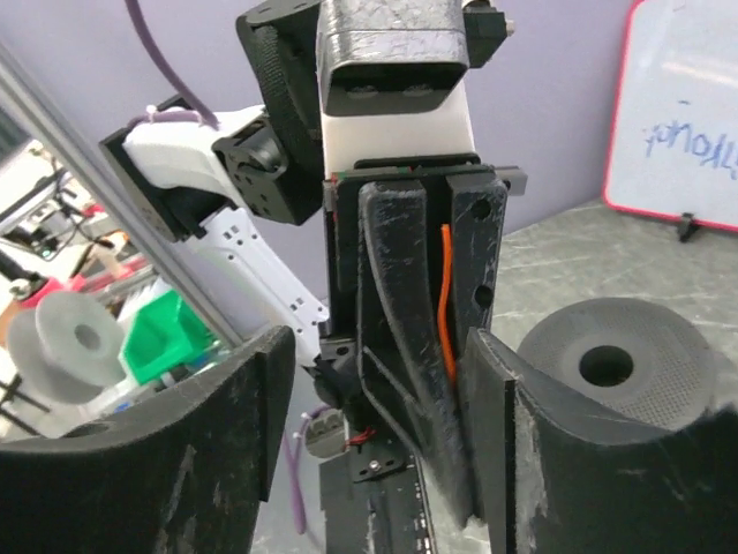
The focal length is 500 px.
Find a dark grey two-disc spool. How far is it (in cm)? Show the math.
Pixel: (616, 346)
Edge pixels: (554, 313), (712, 397)
Apparent size = √((712 − 554)² + (397 − 313)²) = 179 px
Physical size ≈ 18.6 cm
Distance from the camera = focal length × physical size / apparent size = 500 × 18.6 / 179 = 52.0 cm
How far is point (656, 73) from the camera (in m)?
0.695
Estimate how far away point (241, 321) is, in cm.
90.4
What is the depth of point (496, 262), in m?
0.188
